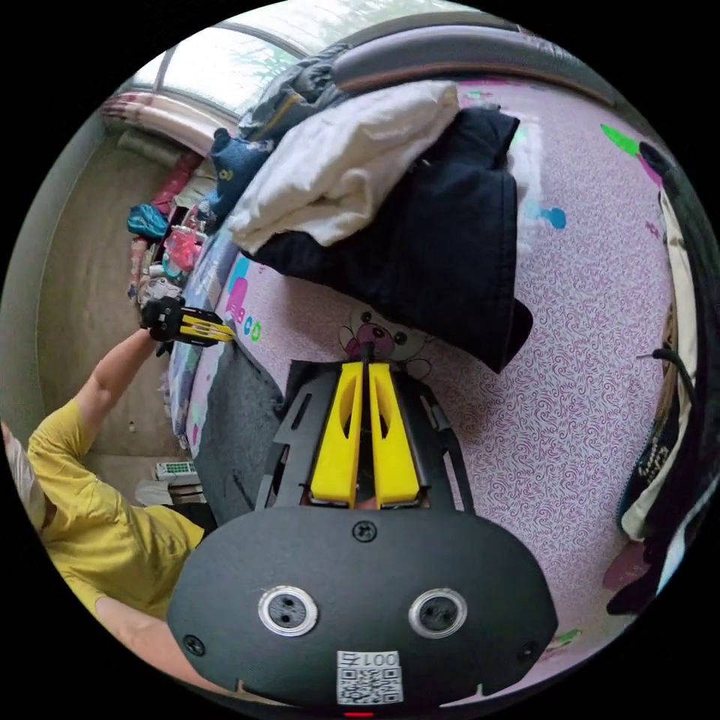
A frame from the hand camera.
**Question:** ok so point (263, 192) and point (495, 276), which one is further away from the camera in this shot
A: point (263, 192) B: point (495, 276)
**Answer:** A

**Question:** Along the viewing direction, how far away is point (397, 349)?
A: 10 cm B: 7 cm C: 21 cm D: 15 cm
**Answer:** C

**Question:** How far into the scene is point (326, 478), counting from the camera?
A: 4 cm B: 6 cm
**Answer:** B

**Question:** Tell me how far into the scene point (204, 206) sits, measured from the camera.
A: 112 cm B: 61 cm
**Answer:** B

